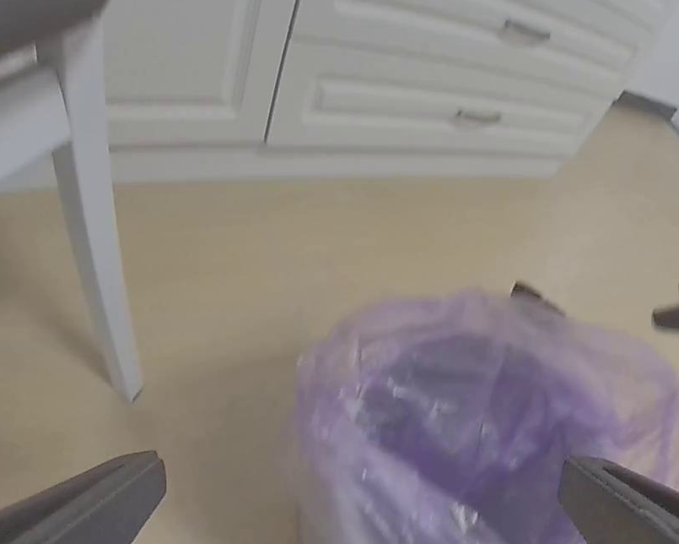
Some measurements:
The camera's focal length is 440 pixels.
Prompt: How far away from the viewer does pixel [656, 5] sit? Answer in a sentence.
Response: The distance between the lens and pixel [656, 5] is 25.9 in.

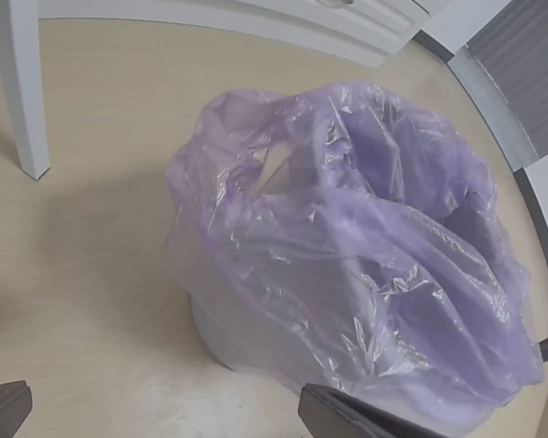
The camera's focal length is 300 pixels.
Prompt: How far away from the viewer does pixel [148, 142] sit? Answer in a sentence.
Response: The distance between the lens and pixel [148, 142] is 14.9 in.

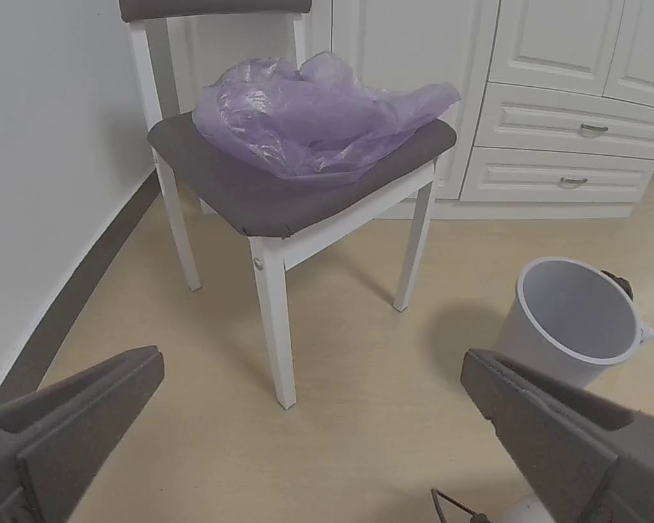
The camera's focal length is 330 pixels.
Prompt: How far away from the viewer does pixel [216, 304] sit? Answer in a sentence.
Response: The distance between the lens and pixel [216, 304] is 30.0 in.

